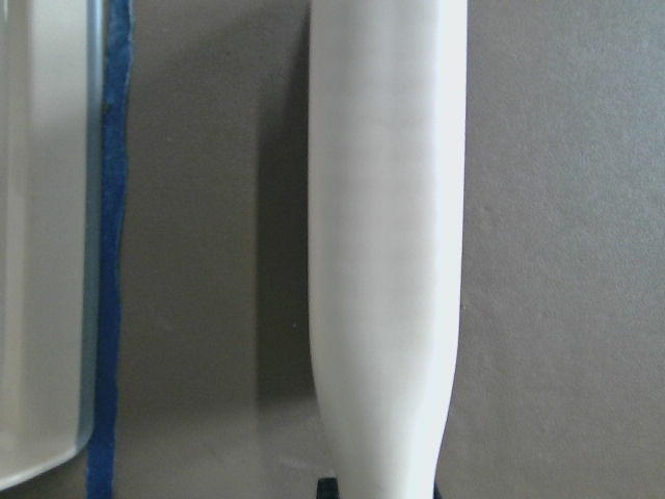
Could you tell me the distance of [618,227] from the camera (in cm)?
18.4

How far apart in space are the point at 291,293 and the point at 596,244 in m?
0.12

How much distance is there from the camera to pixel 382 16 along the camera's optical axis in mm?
102

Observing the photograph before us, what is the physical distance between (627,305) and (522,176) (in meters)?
0.07

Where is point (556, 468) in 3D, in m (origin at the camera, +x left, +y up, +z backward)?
(-0.086, -0.085, -0.185)

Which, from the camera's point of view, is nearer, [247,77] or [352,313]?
[352,313]

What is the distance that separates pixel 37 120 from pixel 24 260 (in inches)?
2.00

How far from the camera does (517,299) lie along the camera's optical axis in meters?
0.18

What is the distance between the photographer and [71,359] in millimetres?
176

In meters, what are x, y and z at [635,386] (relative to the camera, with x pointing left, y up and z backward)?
(-0.117, -0.054, -0.186)

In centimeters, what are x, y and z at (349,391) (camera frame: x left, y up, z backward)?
(-0.3, -3.0, -10.0)

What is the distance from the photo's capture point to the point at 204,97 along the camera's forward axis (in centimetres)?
17.7

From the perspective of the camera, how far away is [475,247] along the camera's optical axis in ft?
0.60

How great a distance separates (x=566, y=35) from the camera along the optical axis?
0.596 ft

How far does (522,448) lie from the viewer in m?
0.18

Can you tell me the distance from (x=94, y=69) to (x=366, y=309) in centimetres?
14.3

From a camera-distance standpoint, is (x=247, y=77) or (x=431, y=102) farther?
(x=247, y=77)

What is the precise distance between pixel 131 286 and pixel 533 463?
0.17 m

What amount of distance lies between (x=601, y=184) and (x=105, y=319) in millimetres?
194

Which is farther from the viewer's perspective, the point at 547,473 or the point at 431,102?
the point at 547,473

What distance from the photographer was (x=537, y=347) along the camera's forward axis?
18.4cm
